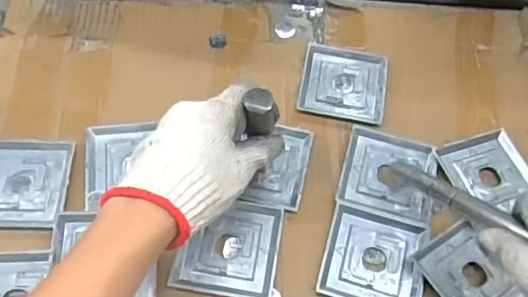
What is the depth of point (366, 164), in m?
0.528
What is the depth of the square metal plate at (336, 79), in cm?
58.6
